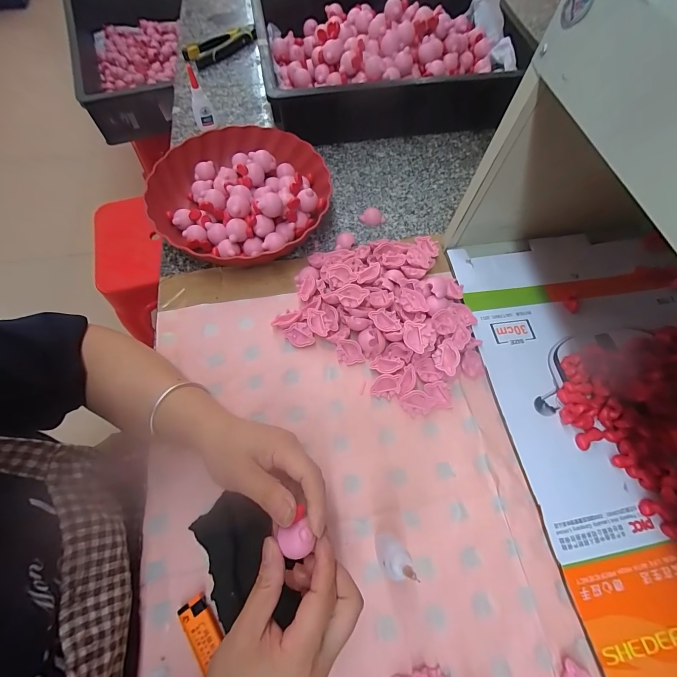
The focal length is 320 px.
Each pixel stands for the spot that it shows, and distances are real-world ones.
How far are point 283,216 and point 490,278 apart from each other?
0.281 m

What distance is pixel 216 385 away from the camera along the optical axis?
35.6 centimetres

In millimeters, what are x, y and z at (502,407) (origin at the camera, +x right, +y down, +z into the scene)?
(179, 75, 350)

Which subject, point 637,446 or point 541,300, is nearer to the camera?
point 637,446

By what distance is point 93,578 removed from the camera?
23.9 centimetres

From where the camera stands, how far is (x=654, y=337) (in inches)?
15.22

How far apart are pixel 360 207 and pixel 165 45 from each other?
952 millimetres

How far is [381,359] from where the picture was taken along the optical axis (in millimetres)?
371

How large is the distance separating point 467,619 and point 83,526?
329mm

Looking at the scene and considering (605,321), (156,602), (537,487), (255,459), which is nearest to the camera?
(255,459)

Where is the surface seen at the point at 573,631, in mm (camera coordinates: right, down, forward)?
(206, 256, 281)

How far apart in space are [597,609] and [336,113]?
66.1 centimetres

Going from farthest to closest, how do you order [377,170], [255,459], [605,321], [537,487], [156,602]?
[377,170] → [605,321] → [537,487] → [156,602] → [255,459]

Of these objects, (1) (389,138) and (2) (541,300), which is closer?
(2) (541,300)

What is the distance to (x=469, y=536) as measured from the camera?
1.020ft

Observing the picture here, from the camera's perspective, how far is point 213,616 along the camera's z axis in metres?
0.275

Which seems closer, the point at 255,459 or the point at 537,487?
the point at 255,459

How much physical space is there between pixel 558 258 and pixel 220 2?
79.3cm

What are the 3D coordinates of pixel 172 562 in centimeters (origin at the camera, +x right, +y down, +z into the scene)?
(-15.0, 20.3, 29.1)

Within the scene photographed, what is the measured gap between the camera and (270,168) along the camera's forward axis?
456 millimetres

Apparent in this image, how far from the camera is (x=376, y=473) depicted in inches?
12.94

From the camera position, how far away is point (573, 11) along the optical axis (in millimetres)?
214

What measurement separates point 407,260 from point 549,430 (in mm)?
248
